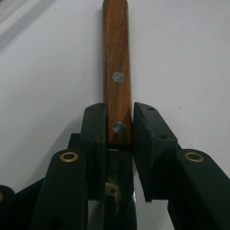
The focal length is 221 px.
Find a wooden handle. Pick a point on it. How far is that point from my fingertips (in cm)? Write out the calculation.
Where the fingertips would meet: pixel (118, 123), depth: about 11.4 cm
Wooden handle: pixel (116, 69), depth: about 10.6 cm
Ahead = object depth - fingertip depth = 10.6 - 11.4 = -0.8 cm
Right of the fingertips: about -0.2 cm
Down from the fingertips: about -2.6 cm
Distance = sqrt(ahead^2 + right^2 + down^2) = sqrt((-0.8)^2 + (-0.2)^2 + (-2.6)^2) = 2.7 cm
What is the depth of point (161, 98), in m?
0.122
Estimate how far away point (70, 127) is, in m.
0.113
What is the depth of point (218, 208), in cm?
4.8
